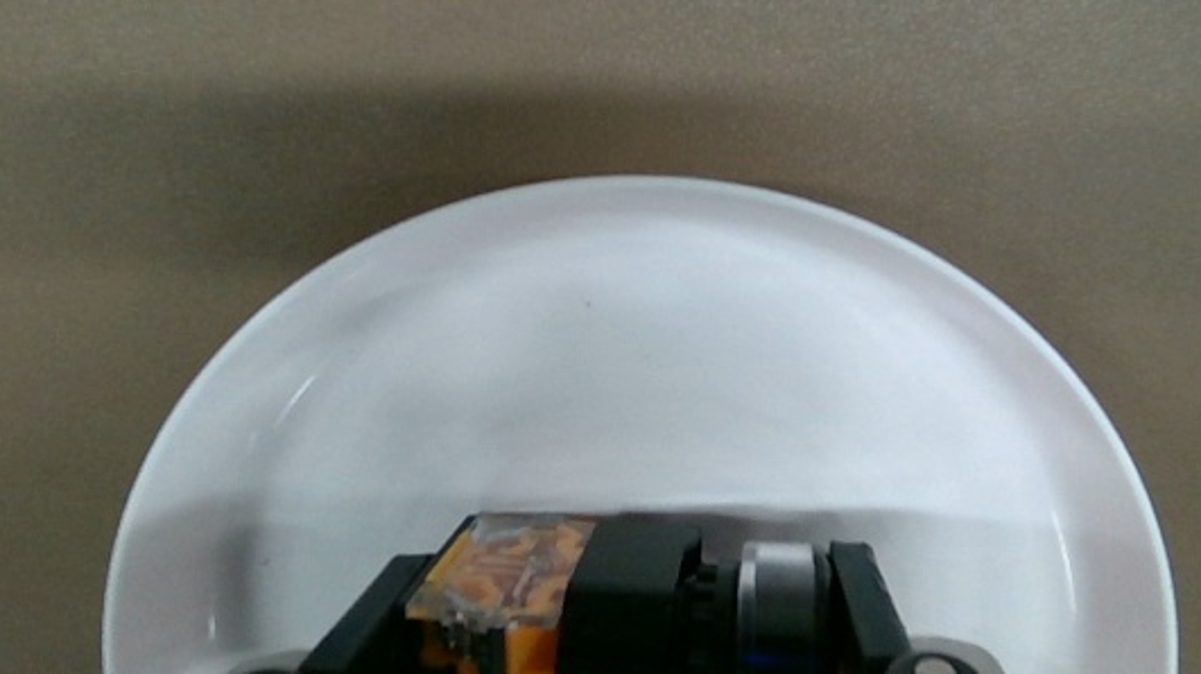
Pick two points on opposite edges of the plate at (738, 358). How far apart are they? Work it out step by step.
True size ≈ 15.7 cm
Opposite edges: (147, 455), (1115, 433)
Size in the image = √((1115 - 147)² + (455 - 433)²) = 968 px
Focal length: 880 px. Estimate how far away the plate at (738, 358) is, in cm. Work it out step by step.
Depth = focal length · true size / size in the image = 880 · 15.7 / 968 = 14.3 cm
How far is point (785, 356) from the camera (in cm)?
15.1
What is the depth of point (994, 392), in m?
0.145
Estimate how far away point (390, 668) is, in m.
0.129
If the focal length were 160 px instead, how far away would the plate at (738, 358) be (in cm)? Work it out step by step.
Depth = focal length · true size / size in the image = 160 · 15.7 / 968 = 2.6 cm
